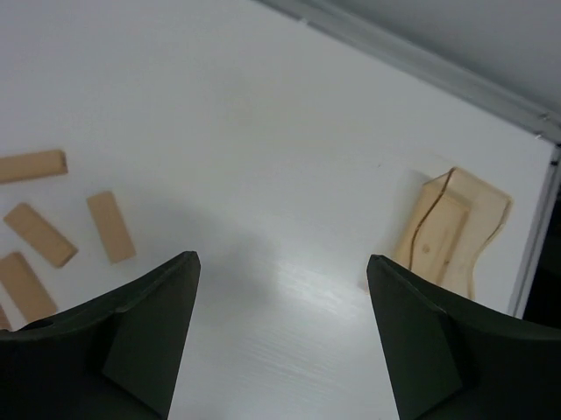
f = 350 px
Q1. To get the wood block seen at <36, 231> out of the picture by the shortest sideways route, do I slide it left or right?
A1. left

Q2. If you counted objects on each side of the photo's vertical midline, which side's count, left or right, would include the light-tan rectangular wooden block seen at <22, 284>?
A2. left

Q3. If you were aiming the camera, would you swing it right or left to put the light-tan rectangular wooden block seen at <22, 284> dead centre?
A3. left

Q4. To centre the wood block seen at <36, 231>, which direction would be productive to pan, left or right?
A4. left

